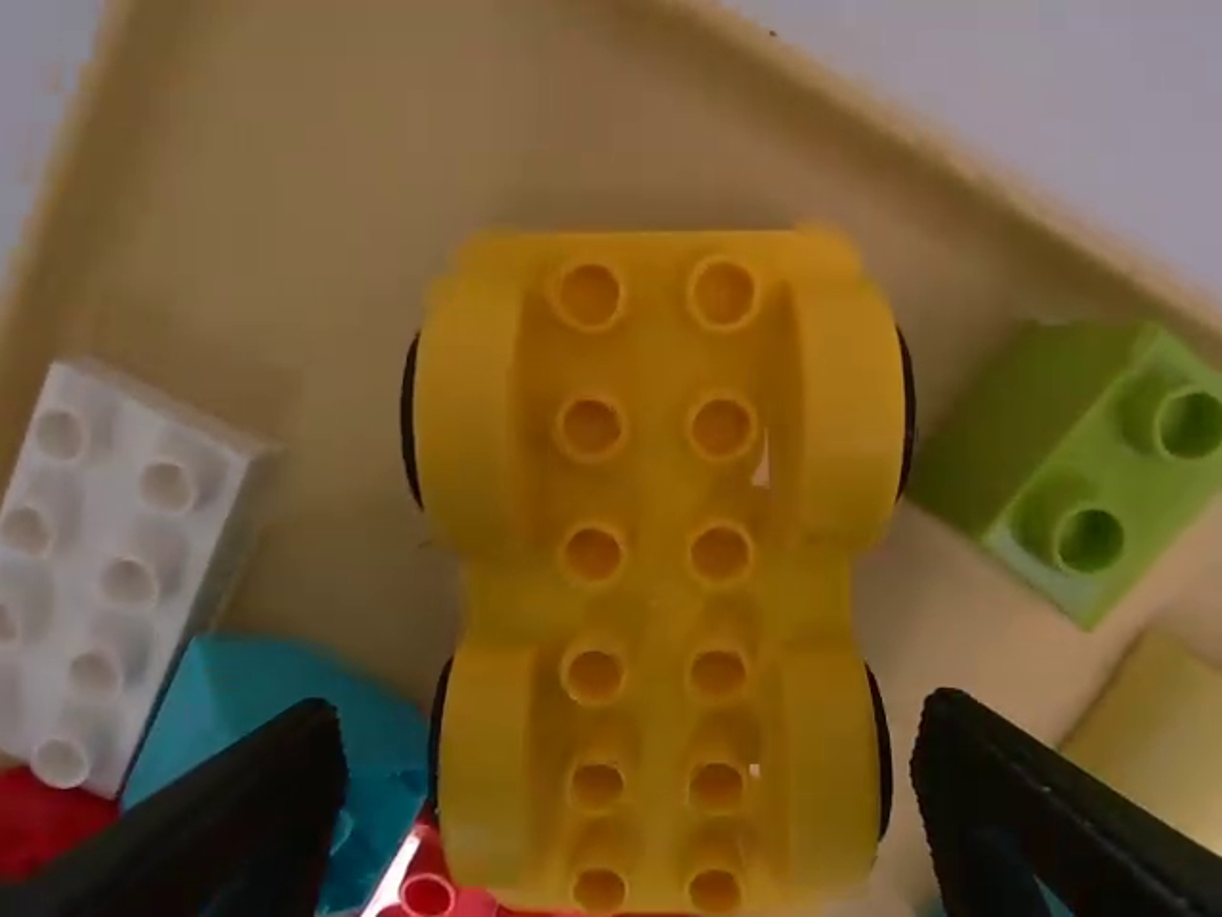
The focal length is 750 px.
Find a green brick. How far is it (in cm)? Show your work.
Pixel: (1079, 469)
Endpoints: (1003, 558), (1171, 336)
Span in pixels = sqrt((1171 - 1003)^2 + (558 - 336)^2) = 278 px
True span: about 3.4 cm
Distance from the camera = focal length * true span / span in pixels = 750 * 3.4 / 278 = 9.2 cm
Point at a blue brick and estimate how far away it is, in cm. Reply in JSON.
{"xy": [245, 692], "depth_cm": 11.0}
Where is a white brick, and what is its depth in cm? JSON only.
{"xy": [115, 572], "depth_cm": 11.1}
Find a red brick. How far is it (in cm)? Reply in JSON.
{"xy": [432, 889], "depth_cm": 12.3}
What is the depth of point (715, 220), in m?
0.114
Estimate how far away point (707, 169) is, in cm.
11.3
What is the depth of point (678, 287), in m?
0.077
